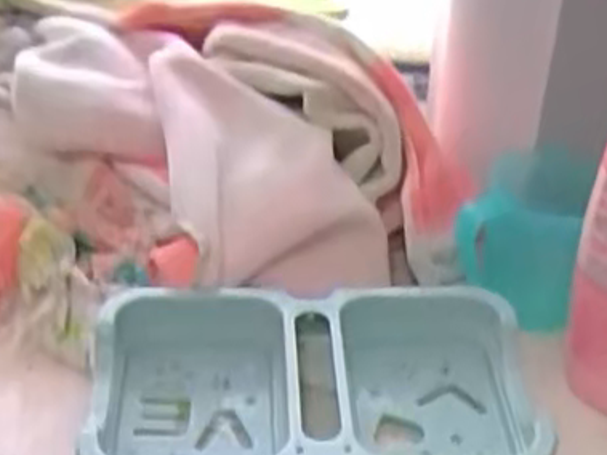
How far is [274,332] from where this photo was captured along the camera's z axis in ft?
2.12

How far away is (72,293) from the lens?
26.70 inches

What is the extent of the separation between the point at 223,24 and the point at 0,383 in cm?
28.3

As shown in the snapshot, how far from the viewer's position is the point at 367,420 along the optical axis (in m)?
0.62

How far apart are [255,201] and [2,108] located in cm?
19.2

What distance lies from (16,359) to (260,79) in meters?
0.24

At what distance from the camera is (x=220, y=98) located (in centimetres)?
71.9

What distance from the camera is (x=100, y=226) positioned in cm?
69.4

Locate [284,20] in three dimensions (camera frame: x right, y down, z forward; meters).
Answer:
(-0.013, -0.142, 0.747)

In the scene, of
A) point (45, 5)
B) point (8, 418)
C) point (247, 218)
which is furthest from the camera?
point (45, 5)

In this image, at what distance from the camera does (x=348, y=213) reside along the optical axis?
68.7 cm

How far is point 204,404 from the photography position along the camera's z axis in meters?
0.62

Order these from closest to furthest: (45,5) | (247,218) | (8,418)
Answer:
1. (8,418)
2. (247,218)
3. (45,5)

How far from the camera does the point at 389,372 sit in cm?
65.4

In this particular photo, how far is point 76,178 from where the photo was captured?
29.21 inches

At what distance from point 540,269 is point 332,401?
0.16 metres

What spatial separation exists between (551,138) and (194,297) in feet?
1.01

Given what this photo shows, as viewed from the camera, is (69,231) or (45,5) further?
(45,5)

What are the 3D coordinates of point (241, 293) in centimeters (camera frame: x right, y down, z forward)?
(-3.6, 3.9, 64.1)

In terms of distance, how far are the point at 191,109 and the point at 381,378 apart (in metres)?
0.21

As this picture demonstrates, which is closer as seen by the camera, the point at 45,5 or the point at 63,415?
the point at 63,415

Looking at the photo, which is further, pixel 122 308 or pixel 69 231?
pixel 69 231

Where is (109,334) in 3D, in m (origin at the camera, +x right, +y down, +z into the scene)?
(-0.107, 0.059, 0.611)
